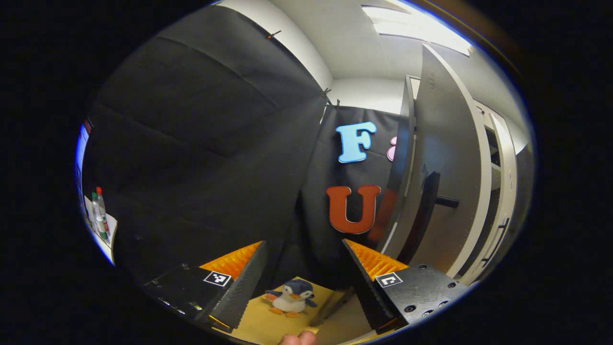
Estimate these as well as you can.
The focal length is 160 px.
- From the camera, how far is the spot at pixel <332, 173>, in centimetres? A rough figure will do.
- About 100 centimetres from the camera.
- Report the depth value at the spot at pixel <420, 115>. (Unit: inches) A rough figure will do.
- I'd estimate 11 inches.
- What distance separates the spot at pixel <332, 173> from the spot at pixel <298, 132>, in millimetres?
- My estimate is 365 millimetres.
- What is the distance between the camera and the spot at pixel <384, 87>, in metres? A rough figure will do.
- About 1.71 metres from the camera.
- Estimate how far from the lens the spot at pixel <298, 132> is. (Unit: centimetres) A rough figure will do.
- Around 88 centimetres.
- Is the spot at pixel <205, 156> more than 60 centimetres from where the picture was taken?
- No
